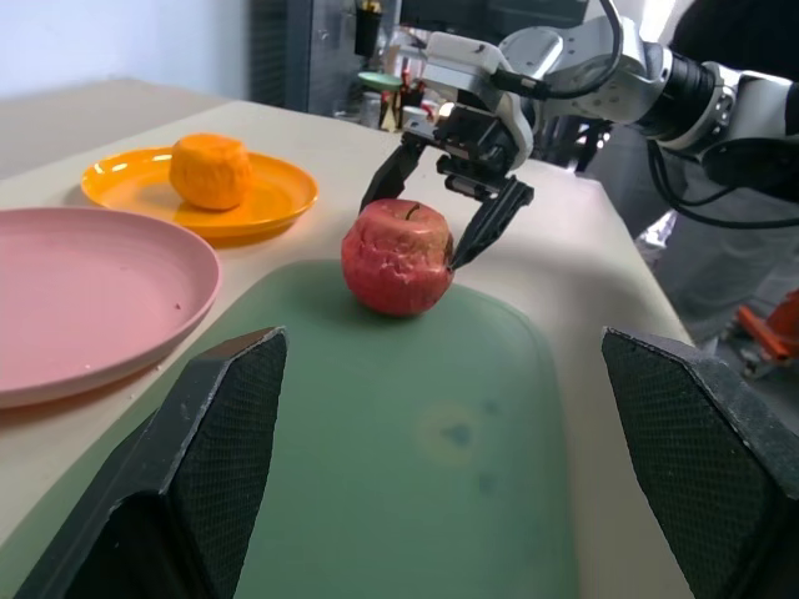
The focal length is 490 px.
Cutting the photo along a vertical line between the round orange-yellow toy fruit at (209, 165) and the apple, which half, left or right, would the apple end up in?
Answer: right
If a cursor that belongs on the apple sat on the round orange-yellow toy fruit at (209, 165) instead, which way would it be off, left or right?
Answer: left
